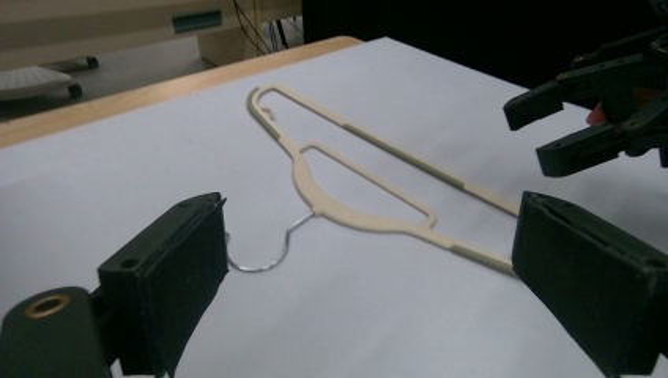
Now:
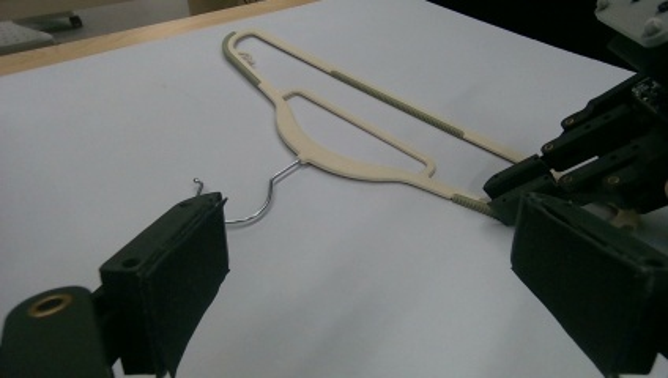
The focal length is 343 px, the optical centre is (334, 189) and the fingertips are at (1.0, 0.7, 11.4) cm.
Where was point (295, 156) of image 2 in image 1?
[309, 208]
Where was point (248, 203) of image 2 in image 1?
[265, 251]
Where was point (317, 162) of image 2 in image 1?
[329, 214]
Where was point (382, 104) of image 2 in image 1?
[389, 156]
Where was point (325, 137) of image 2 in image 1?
[336, 189]
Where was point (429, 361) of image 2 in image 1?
out of view
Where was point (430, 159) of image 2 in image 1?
[432, 210]
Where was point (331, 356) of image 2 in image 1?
out of view
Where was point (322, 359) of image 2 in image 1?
out of view
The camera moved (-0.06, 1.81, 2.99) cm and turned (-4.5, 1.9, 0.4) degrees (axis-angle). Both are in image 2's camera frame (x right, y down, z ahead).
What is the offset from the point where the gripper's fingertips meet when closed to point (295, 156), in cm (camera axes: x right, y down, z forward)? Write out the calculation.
Match in image 1: (309, 208)
Lens distortion: small
With the camera's turn undone = (309, 208) rotated by (4.5, -1.9, -0.4) degrees = (298, 181)
Disparity in y = 181 - 156 = 25 px
Pixels from centre = 181 - 189 = -8 px
Depth = (focal length * move down - pixels from centre * move ahead) / disparity = (343 * 1.81 - (-8) * 2.99) / 25 = (620.83 - (-23.92)) / 25 = 644.75 / 25 = 25.8 cm
Right of the camera = (x - centre x) * depth / focal length = (295 - 334) * 25.8 / 343 = -2.9 cm
Down from the camera = (y - centre y) * depth / focal length = (156 - 189) * 25.8 / 343 = -2.5 cm
Offset = (right, down, depth) - fingertips = (-2.9, -2.5, 25.8) - (1.0, 0.7, 11.4) = (-3.9, -3.2, 14.4) cm
Between the fingers? no
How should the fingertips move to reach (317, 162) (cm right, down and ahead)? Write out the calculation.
Match in image 1: (329, 214)
Lens distortion: small
With the camera's turn undone = (329, 214) rotated by (4.5, -1.9, -0.4) degrees = (318, 187)
Disparity in y = 187 - 162 = 25 px
Pixels from centre = 187 - 189 = -2 px
Depth = (focal length * move down - pixels from centre * move ahead) / disparity = (343 * 1.81 - (-2) * 2.99) / 25 = (620.83 - (-5.98)) / 25 = 626.81 / 25 = 25.1 cm
Right of the camera = (x - centre x) * depth / focal length = (317 - 334) * 25.1 / 343 = -1.2 cm
Down from the camera = (y - centre y) * depth / focal length = (162 - 189) * 25.1 / 343 = -2.0 cm
Offset = (right, down, depth) - fingertips = (-1.2, -2.0, 25.1) - (1.0, 0.7, 11.4) = (-2.2, -2.7, 13.7) cm
Between the fingers? no
